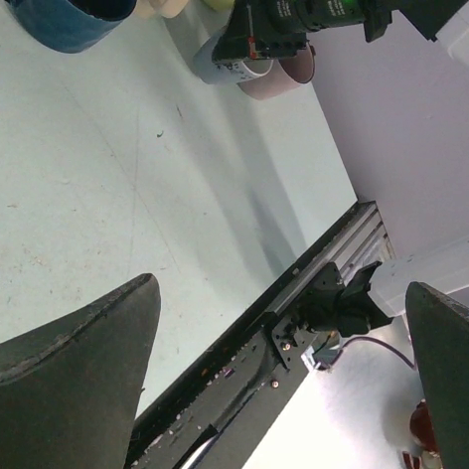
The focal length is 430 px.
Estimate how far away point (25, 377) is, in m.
0.07
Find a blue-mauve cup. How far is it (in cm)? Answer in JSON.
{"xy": [68, 24], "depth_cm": 38.8}
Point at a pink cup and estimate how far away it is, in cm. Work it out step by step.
Pixel: (293, 70)
Edges: (246, 92), (314, 62)
Apparent size = √((314 - 246)² + (92 - 62)²) = 74 px
Actual size ≈ 10.9 cm
Depth = focal length · actual size / apparent size = 430 · 10.9 / 74 = 63.3 cm
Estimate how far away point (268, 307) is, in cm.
61.8
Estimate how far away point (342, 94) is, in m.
0.81
